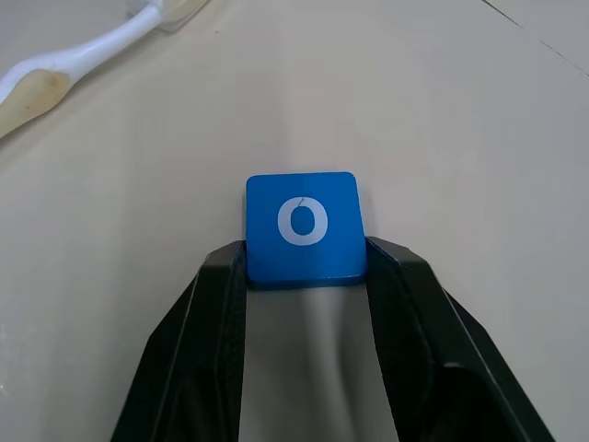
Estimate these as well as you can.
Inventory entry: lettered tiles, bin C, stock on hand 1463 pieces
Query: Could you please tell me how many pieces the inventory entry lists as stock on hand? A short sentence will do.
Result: The entry lists 1463 pieces on hand.
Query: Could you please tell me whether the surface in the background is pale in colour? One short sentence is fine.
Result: Yes, the background surface is pale.
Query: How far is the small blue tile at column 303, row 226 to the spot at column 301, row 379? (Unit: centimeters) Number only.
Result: 3.9
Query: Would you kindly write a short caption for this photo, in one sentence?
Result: A gripper holds a blue tile marked with a white ring-shaped character above a pale surface.
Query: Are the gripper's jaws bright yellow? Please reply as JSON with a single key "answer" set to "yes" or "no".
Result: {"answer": "no"}
